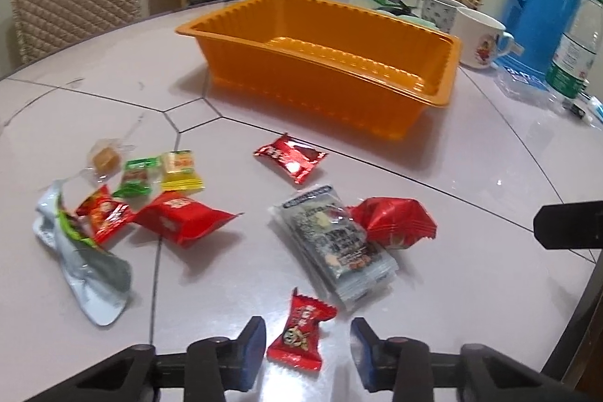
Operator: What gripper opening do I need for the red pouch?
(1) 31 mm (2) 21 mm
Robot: (1) 31 mm
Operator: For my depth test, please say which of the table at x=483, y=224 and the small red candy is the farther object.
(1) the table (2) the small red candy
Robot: (1) the table
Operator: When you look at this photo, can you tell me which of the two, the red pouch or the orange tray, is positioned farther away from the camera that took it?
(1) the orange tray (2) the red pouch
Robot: (1) the orange tray
